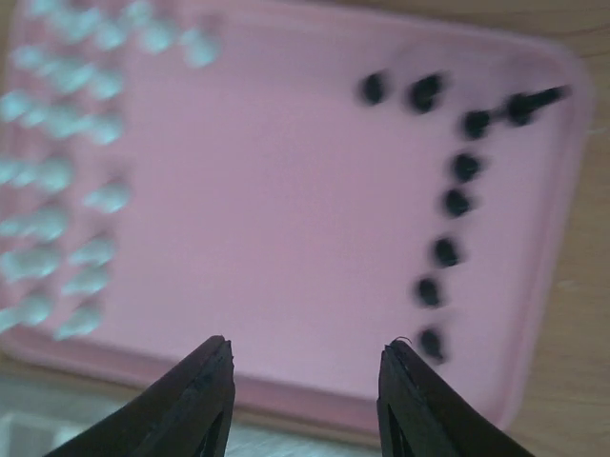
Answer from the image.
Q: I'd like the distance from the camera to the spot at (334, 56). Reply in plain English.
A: Maybe 20.3 cm.
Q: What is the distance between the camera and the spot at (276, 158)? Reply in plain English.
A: It's about 20.9 cm away.
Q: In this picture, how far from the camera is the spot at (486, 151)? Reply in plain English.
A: I'd say 20.1 cm.
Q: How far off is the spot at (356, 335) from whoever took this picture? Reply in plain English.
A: Estimated at 21.3 cm.
